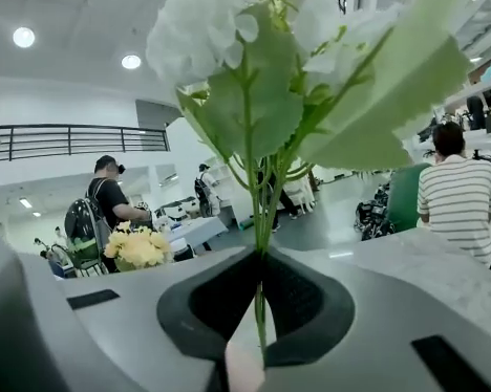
The spot at (x=141, y=81): more than 3 m from the lens or not? Return JSON.
=> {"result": true}
Does the spot at (x=242, y=214) lie farther from the camera than the spot at (x=378, y=196)? Return JSON.
=> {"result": true}
Give the depth of the spot at (x=283, y=235) relative to the camera. Report lengths in m. Return JSON.
=> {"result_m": 2.54}
distance from camera to the spot at (x=269, y=94), in m? Return JSON.
=> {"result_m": 0.06}
